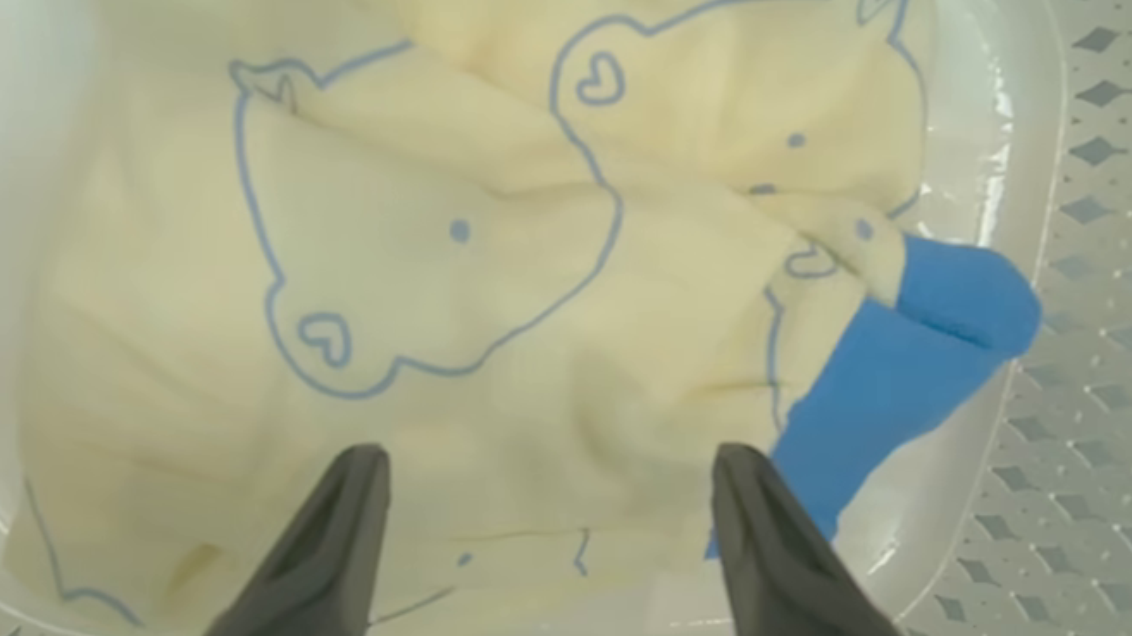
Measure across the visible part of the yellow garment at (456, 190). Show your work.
Real size ≈ 13.3 cm
Edges: (73, 190), (917, 190)
Size in the image = 917 − 73 = 844 px
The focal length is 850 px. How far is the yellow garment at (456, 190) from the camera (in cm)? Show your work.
Depth = focal length × real size ÷ size in the image = 850 × 13.3 ÷ 844 = 13.4 cm
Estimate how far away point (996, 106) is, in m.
0.167
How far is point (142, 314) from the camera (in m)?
0.124
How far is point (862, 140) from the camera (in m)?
0.135
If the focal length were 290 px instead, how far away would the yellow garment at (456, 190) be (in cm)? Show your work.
Depth = focal length × real size ÷ size in the image = 290 × 13.3 ÷ 844 = 4.6 cm
